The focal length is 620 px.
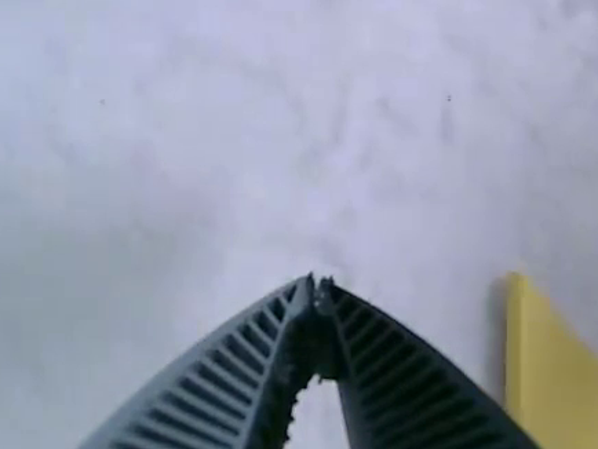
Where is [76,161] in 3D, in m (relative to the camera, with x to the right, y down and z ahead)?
(-0.057, -0.016, 0.165)

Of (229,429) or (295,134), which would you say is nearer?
(229,429)

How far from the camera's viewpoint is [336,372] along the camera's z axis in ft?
0.374

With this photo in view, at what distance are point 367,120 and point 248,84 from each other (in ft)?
0.109

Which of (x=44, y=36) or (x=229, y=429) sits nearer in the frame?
(x=229, y=429)

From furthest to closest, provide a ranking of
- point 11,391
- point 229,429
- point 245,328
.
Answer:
point 11,391 → point 245,328 → point 229,429

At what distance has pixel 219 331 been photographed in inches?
4.41

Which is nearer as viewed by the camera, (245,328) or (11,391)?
(245,328)

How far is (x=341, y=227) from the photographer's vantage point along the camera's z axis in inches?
6.56

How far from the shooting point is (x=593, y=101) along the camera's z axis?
0.556 ft

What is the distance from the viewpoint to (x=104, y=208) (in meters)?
0.165

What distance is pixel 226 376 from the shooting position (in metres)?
0.101

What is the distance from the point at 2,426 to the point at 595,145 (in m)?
0.172

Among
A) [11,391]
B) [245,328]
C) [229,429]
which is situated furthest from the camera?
[11,391]

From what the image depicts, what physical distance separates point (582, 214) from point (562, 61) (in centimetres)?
4.4

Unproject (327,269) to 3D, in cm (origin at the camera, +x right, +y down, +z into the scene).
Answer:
(0.8, 1.2, 16.6)

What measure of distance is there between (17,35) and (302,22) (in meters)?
0.073

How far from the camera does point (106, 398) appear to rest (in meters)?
0.164

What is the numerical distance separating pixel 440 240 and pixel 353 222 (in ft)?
0.080

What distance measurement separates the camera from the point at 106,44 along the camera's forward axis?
16.5 cm

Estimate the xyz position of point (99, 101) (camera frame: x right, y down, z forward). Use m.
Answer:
(-0.051, -0.032, 0.165)

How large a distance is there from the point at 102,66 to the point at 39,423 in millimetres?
91

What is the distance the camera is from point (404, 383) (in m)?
0.100
